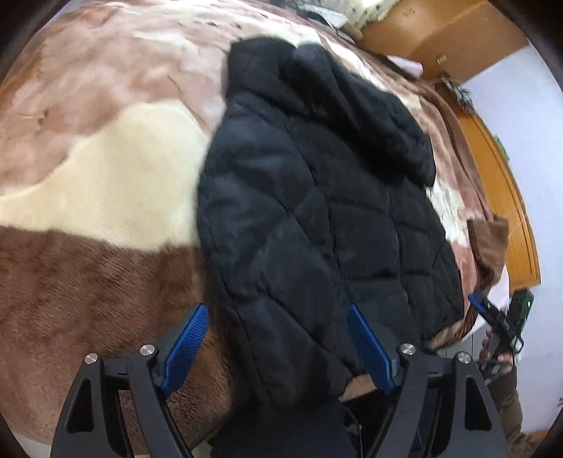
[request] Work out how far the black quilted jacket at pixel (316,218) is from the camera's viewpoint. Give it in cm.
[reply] 20.2 cm
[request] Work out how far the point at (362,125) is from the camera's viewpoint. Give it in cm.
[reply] 25.8 cm
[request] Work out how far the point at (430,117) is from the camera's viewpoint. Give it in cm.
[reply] 71.4 cm
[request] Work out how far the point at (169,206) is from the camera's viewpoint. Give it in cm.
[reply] 16.7 cm
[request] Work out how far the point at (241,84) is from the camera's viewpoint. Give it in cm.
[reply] 23.0 cm
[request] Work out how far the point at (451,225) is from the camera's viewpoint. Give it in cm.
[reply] 55.4 cm
